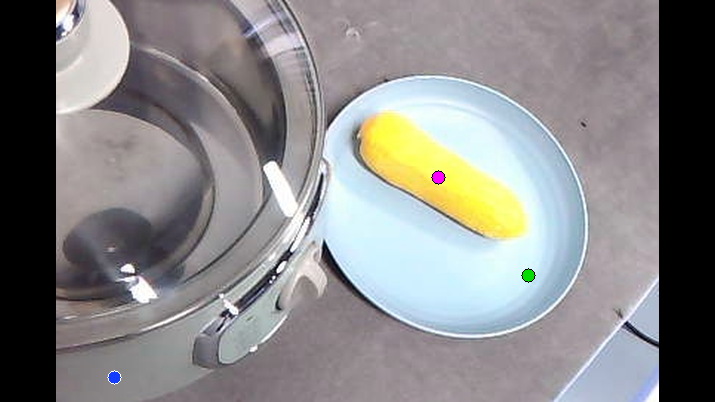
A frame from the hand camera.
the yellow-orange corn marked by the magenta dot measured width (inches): 1.6
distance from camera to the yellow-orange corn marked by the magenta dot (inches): 18.0
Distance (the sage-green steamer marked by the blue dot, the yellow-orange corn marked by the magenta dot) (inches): 9.5
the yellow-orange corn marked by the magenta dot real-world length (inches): 5.3
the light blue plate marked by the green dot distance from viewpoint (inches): 19.0
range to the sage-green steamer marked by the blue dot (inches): 12.1
